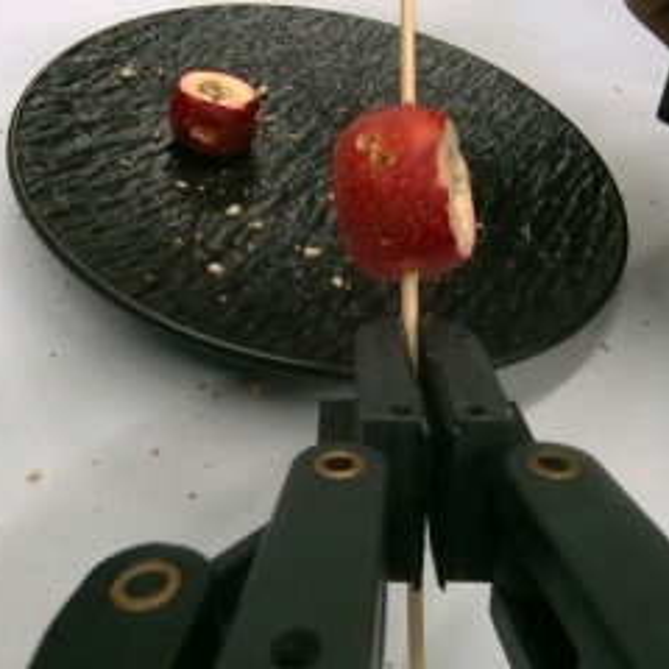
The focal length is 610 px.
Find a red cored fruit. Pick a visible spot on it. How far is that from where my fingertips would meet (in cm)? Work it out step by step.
Where the fingertips would meet: at (400, 375), depth ≈ 11.4 cm
Red cored fruit: at (400, 168), depth ≈ 8.5 cm
Forward = object depth - fingertip depth = 8.5 - 11.4 = -2.9 cm
Right of the fingertips ≈ -0.2 cm
Down from the fingertips ≈ -3.1 cm
Total distance = sqrt(forward^2 + right^2 + down^2) = sqrt((-2.9)^2 + (-0.2)^2 + (-3.1)^2) = 4.2 cm
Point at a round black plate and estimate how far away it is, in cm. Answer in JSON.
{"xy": [202, 241], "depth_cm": 18.0}
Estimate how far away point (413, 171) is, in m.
0.08
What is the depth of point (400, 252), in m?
0.09
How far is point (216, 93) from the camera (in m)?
0.21
